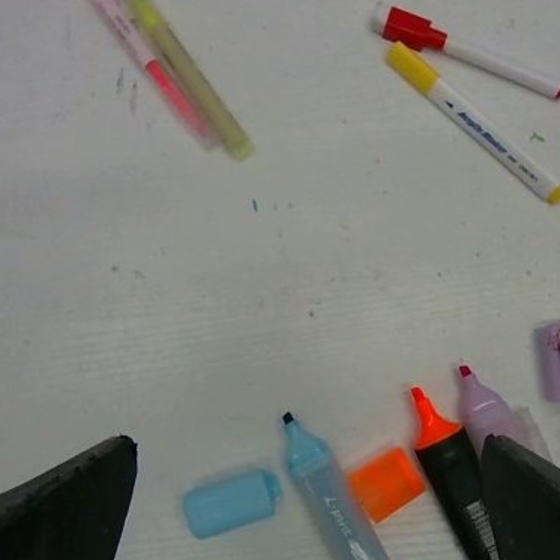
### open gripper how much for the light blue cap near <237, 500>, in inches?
0.9

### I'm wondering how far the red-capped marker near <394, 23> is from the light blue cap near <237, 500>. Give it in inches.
10.1

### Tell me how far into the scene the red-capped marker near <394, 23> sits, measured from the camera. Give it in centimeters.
30.9

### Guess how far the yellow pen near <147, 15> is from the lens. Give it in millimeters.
302

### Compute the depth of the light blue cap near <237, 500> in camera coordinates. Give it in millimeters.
272

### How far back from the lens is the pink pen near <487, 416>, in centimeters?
29.0

